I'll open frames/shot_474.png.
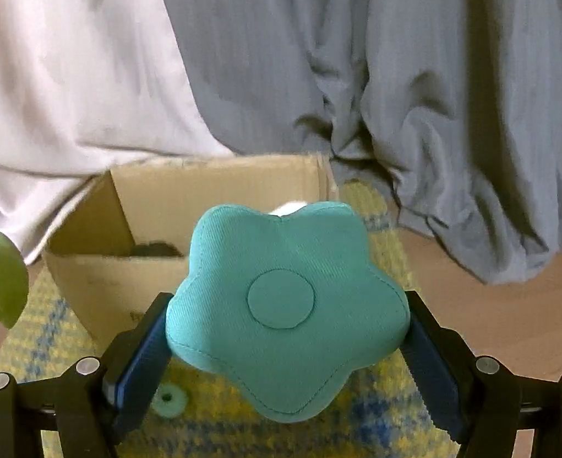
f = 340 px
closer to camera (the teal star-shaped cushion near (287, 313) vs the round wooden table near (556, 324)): the teal star-shaped cushion
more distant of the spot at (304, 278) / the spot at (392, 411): the spot at (392, 411)
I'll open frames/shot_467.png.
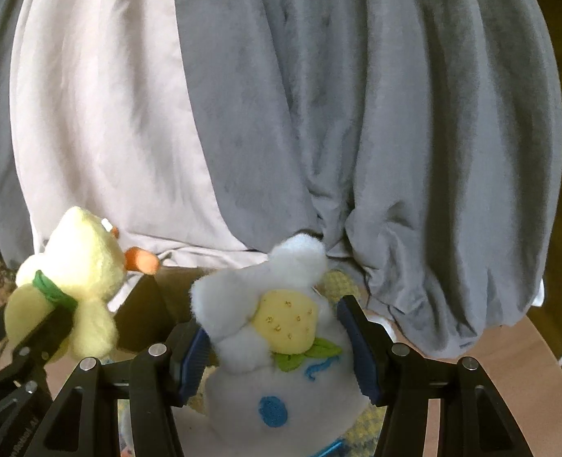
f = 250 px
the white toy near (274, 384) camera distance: 3.1 inches
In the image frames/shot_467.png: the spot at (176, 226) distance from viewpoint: 17.2 inches
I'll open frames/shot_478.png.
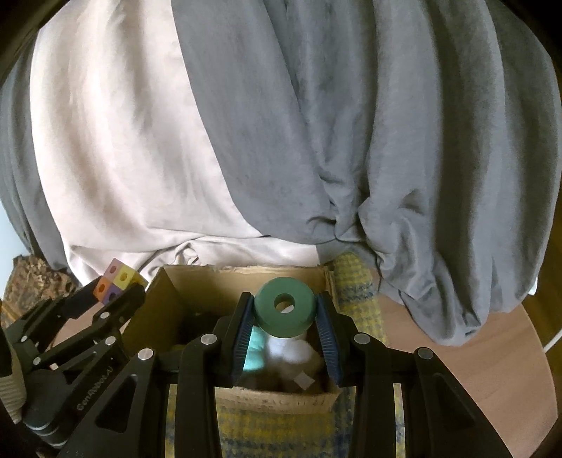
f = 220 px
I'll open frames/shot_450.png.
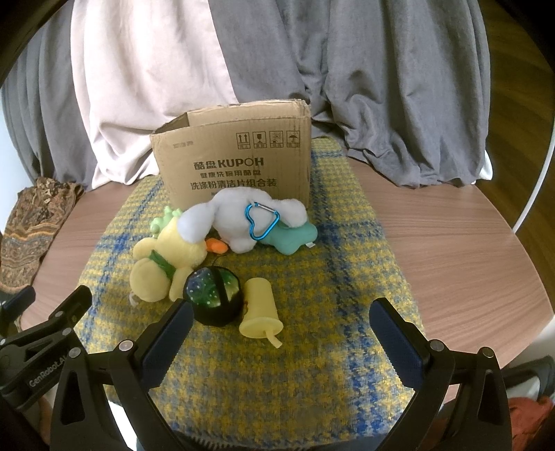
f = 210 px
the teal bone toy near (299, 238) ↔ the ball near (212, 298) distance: 5.4 inches
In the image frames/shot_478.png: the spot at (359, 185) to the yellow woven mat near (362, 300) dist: 8.2 inches
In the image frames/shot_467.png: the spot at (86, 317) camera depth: 4.4 inches
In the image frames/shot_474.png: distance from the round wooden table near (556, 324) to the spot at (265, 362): 15.7 inches
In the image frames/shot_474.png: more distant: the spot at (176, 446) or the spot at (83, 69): the spot at (83, 69)
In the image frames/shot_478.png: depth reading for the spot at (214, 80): 9.4 inches
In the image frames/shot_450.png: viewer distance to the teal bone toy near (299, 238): 10.8 inches
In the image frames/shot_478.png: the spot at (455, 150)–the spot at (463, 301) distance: 10.0 inches
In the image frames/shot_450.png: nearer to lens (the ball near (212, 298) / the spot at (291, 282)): the ball near (212, 298)
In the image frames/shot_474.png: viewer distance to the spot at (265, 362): 3.8 inches
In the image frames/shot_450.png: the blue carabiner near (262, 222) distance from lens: 9.4 inches
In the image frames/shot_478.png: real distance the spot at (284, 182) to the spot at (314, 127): 3.6 inches
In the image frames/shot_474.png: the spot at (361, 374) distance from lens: 11.5 inches
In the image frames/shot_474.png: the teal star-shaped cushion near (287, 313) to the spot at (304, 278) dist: 0.5 inches
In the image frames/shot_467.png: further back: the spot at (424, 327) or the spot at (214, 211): the spot at (214, 211)
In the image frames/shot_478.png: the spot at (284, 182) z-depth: 12.3 inches
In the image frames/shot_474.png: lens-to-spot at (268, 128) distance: 17.8 inches
